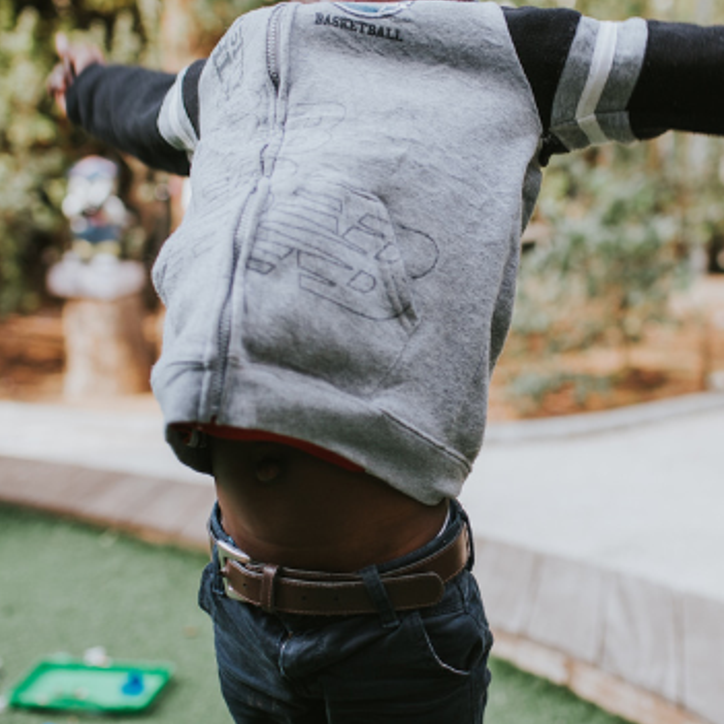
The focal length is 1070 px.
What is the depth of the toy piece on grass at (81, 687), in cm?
231.8
